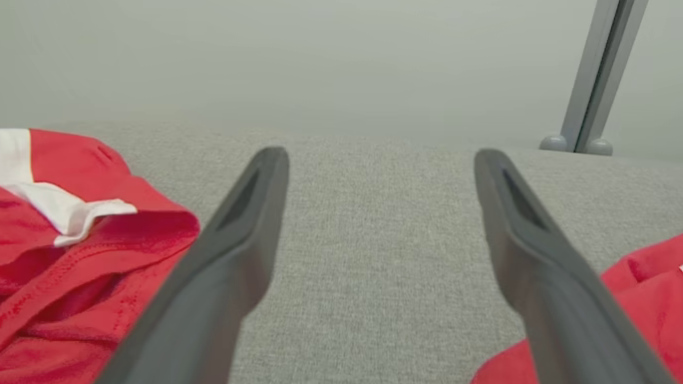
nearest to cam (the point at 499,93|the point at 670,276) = the point at 670,276
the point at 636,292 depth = 228 mm
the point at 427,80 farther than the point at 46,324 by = 467 mm
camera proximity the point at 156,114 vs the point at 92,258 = the point at 92,258
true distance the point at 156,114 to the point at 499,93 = 534 mm
